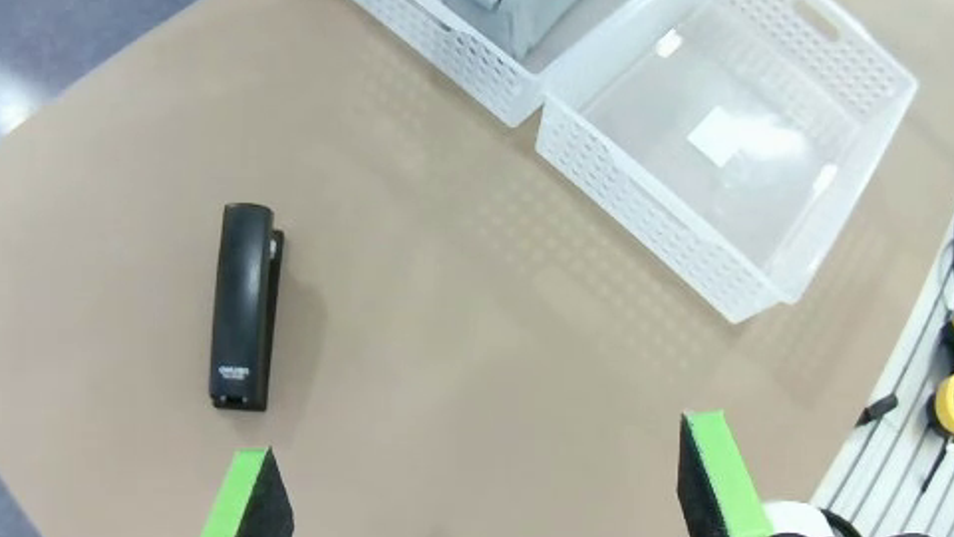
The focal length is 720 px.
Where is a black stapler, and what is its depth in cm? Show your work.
Position in the image: (249, 267)
Edge pixels: (234, 409), (255, 205)
Size in pixels = √((255 - 234)² + (409 - 205)²) = 205 px
Actual size ≈ 11.8 cm
Depth = focal length · actual size / size in pixels = 720 · 11.8 / 205 = 41.4 cm
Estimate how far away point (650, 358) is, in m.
0.459
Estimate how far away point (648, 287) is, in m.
0.482
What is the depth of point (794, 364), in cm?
46.8
